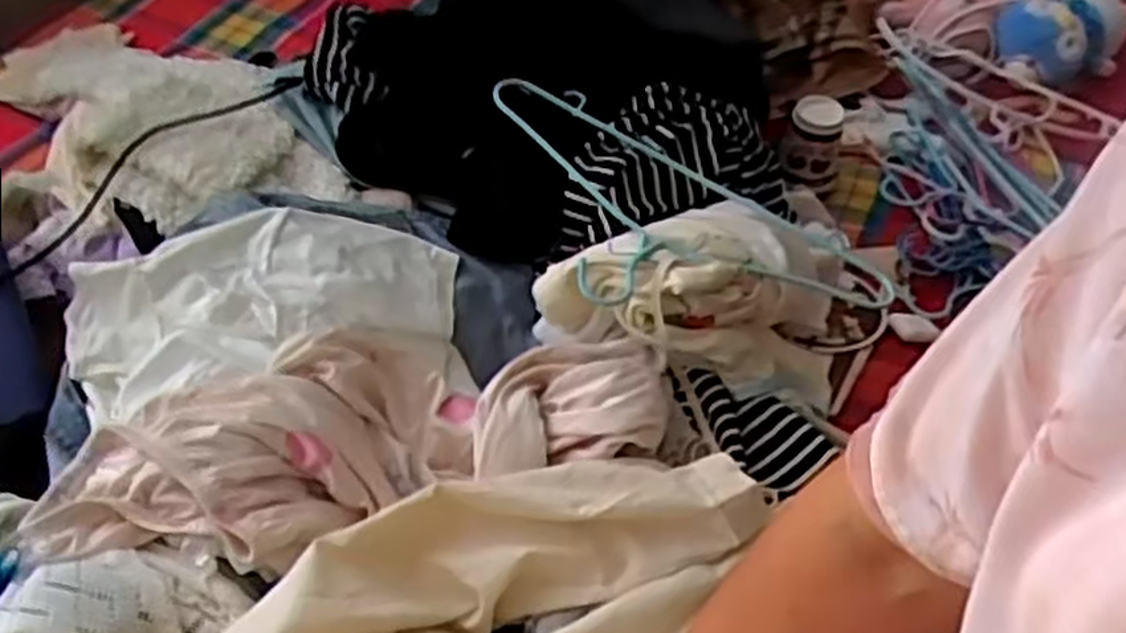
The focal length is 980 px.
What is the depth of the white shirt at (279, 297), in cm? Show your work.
Endpoints: (66, 326), (454, 292)
Actual size ≈ 35.9 cm
Size in the image = sqrt((454 - 66)^2 + (326 - 292)^2) = 389 px
Depth = focal length * actual size / size in the image = 980 * 35.9 / 389 = 90.4 cm
